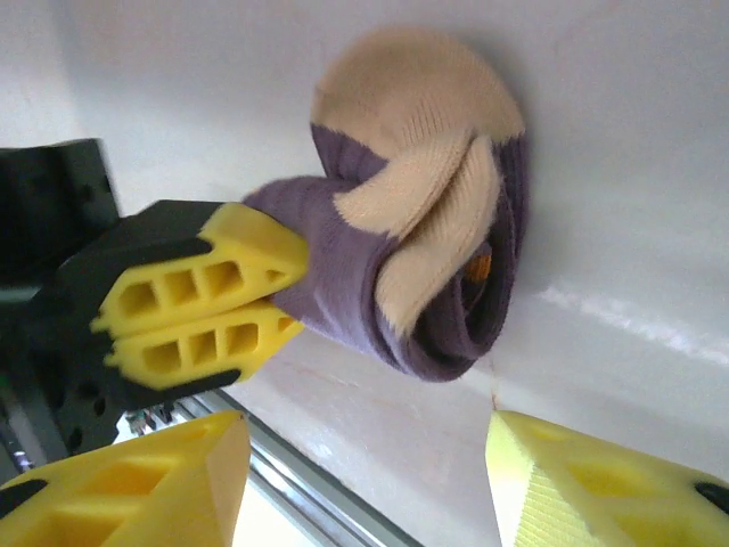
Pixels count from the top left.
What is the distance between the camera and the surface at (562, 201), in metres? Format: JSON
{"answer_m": 0.128}
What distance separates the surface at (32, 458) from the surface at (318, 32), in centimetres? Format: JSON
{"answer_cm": 17.1}
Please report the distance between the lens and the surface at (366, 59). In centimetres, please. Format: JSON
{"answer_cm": 13.9}
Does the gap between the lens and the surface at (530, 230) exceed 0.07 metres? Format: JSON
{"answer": true}
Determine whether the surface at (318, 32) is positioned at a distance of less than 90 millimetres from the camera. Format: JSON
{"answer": false}
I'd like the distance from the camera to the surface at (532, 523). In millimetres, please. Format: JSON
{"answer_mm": 70}
